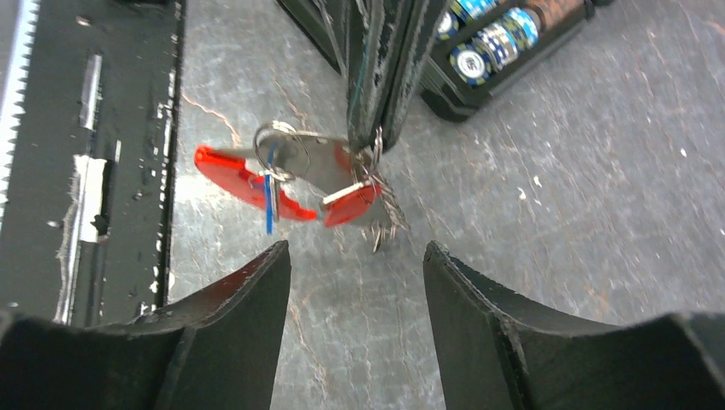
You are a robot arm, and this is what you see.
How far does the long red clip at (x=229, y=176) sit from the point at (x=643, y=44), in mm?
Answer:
537 mm
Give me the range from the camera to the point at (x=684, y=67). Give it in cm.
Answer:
46.0 cm
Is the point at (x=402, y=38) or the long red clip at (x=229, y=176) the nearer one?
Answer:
the point at (x=402, y=38)
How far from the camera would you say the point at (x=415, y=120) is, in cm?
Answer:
37.1 cm
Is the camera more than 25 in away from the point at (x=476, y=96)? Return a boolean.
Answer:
false
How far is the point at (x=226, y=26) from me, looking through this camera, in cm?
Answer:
35.6 cm
